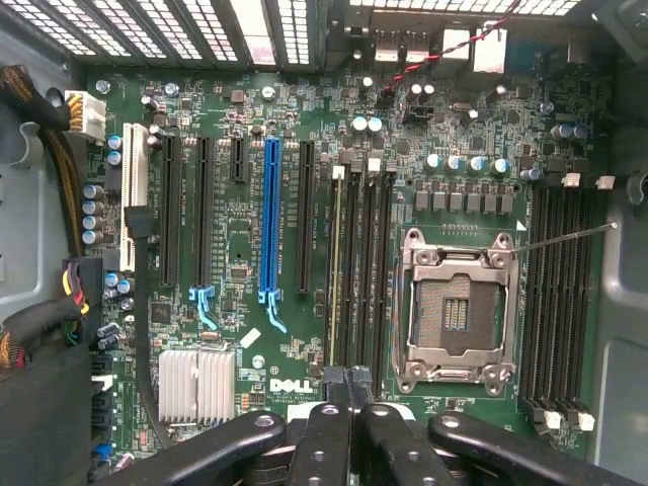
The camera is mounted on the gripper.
How far from the motherboard @ (279, 293) is the heatsink @ (196, 379)? Report lengths in mm. Reply in plain English.
~73 mm
Edge to edge, how wide is the heatsink @ (196, 379)? Report lengths in mm. Reply in plain English.
That'd be about 45 mm.
